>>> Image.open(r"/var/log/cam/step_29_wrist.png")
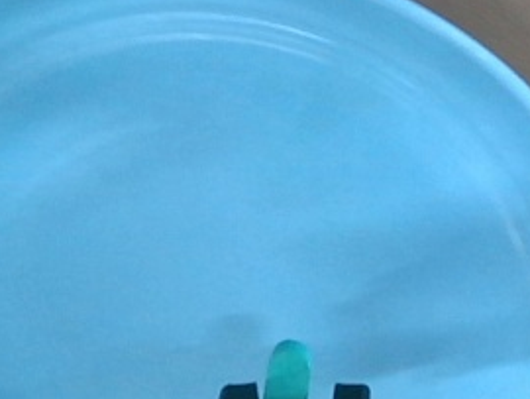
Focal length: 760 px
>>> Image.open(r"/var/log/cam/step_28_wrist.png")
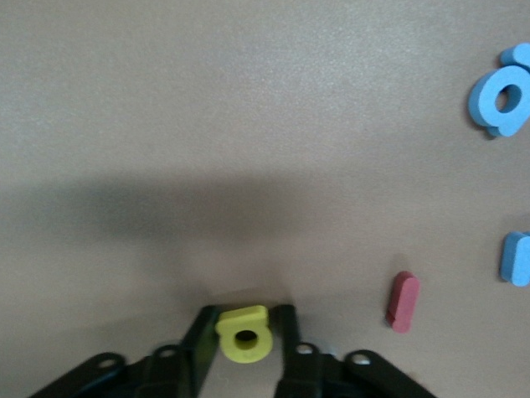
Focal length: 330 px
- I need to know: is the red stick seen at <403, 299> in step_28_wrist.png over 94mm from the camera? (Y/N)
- Y
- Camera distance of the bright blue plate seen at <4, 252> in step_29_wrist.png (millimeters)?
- Roughly 180mm from the viewpoint.
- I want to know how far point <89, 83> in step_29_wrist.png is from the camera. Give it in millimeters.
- Close to 162mm.
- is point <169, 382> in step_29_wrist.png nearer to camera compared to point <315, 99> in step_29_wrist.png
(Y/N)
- N
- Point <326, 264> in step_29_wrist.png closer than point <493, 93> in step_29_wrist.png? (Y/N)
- N
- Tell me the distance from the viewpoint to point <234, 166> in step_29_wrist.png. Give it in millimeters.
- Around 168mm.
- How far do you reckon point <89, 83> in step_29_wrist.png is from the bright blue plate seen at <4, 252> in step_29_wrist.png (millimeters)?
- About 46mm, straight-line.
